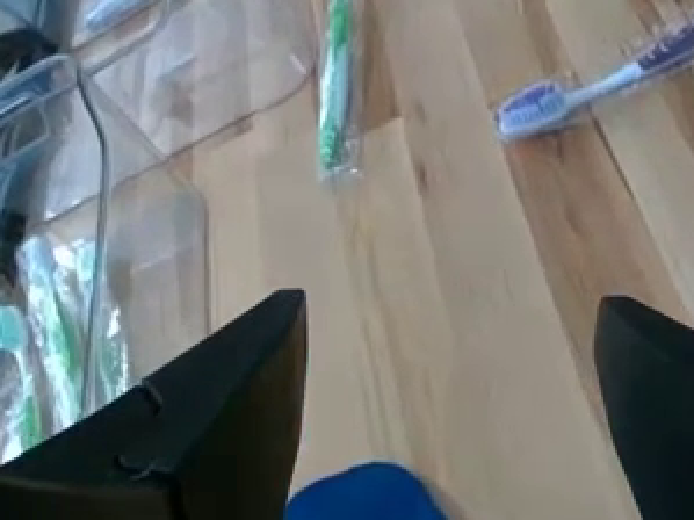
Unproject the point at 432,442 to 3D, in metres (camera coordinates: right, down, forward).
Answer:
(0.033, 0.069, 0.290)

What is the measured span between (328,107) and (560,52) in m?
0.125

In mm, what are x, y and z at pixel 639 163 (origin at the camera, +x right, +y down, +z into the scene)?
(119, -39, 297)

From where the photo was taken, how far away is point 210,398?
7.4 centimetres

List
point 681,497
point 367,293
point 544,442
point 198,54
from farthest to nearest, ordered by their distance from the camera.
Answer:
point 198,54 > point 367,293 > point 544,442 > point 681,497

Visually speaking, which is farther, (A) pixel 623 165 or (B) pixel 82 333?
(B) pixel 82 333

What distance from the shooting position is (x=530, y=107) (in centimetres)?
32.2

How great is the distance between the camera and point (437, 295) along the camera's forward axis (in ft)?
1.048

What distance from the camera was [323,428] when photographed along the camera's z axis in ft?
1.045

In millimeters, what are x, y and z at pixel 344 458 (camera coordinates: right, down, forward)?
(0, 79, 307)

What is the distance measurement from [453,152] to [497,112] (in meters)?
0.028

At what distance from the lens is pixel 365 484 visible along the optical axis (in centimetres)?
29.5

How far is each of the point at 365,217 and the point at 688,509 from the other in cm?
28.6

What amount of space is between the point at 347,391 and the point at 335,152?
0.130 meters

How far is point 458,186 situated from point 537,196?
0.129 ft

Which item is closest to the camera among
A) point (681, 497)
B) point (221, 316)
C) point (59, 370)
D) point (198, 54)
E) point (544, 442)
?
point (681, 497)

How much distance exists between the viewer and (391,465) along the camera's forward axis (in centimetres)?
29.3

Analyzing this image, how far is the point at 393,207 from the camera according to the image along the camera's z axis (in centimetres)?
35.5

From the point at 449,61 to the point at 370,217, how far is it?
0.311 feet

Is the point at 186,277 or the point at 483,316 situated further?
the point at 186,277

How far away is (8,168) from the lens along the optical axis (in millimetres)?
450

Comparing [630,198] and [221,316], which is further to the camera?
[221,316]

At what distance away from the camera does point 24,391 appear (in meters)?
0.417
